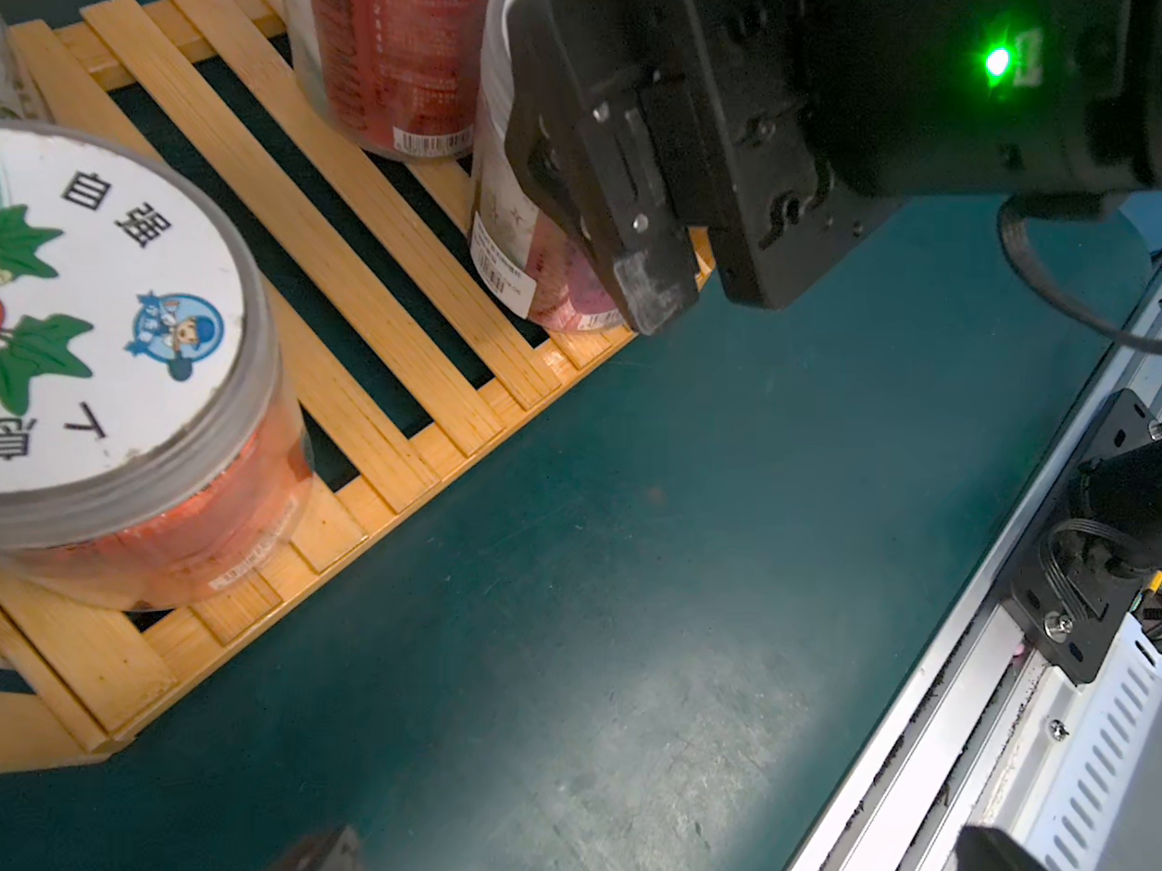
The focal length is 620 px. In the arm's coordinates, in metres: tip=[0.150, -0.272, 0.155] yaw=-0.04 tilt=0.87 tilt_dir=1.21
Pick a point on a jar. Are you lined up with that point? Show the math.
Jar: pixel (534, 265)
Where the gripper would land, going straight down: (511, 779)
Error right in the picture ≈ -0.013 m (as if seen from straight overhead; perspective puts the point's pixel right of the landing spot)
Error up in the picture ≈ 0.165 m
Picture right, in the arm's axes = (cos(yaw), sin(yaw)) = (cos(-0.04), sin(-0.04)) = (0.999, -0.040)
Picture up, in the arm's axes = (-sin(yaw), cos(yaw)) = (0.040, 0.999)
Move = error right × picture right + error up × picture up = -0.013 × (0.999, -0.040) + 0.165 × (0.040, 0.999) = (-0.006, 0.165) m
New position = tip + move = (0.150, -0.272) + (-0.006, 0.165) = (0.144, -0.107) m
Length of the move = √((-0.006)² + 0.165²) = 0.165 m
Lined up (within 0.02 m)? 0.165 ≥ 0.02, so no
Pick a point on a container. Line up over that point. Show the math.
Container: pixel (34, 391)
Where the gripper would land, going straight down: (511, 779)
Error right in the picture ≈ -0.108 m
Error up in the picture ≈ 0.070 m
Picture right, in the arm's axes = (cos(yaw), sin(yaw)) = (cos(-0.04), sin(-0.04)) = (0.999, -0.040)
Picture up, in the arm's axes = (-sin(yaw), cos(yaw)) = (0.040, 0.999)
Move = error right × picture right + error up × picture up = -0.108 × (0.999, -0.040) + 0.070 × (0.040, 0.999) = (-0.105, 0.074) m
New position = tip + move = (0.150, -0.272) + (-0.105, 0.074) = (0.045, -0.198) m
Length of the move = √((-0.105)² + 0.074²) = 0.128 m
Already lined up (within 0.02 m)? 0.128 ≥ 0.02, so no
